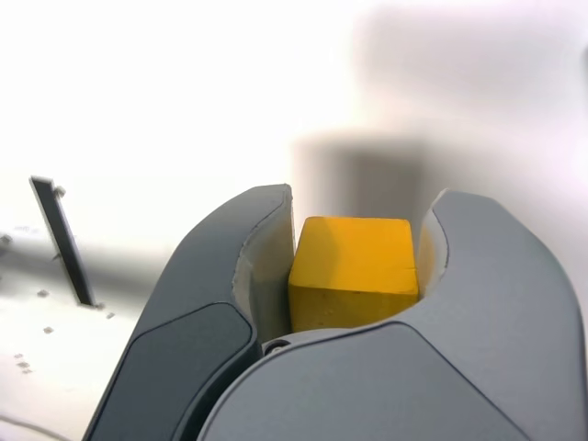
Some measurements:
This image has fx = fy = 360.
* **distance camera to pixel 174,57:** 20.7 centimeters
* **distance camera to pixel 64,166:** 26.8 centimeters
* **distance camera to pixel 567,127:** 18.7 centimeters
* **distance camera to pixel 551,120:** 18.6 centimeters
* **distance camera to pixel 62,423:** 56.1 centimeters
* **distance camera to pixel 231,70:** 20.5 centimeters
